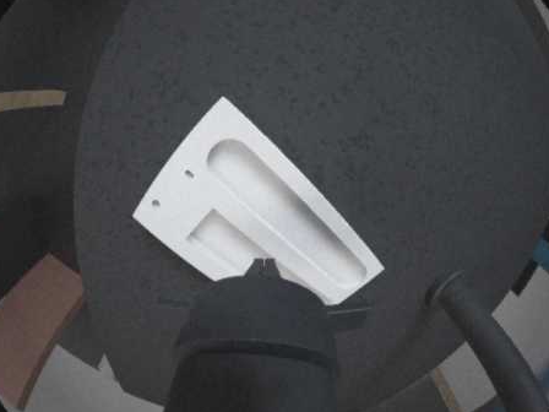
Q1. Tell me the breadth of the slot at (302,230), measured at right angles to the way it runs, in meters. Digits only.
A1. 0.034

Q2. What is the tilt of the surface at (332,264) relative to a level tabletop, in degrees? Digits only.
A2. 0

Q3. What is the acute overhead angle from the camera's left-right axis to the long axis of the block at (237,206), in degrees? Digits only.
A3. 46

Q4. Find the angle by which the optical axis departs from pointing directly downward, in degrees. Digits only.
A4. 22

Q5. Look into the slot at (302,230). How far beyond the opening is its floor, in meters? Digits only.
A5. 0.008

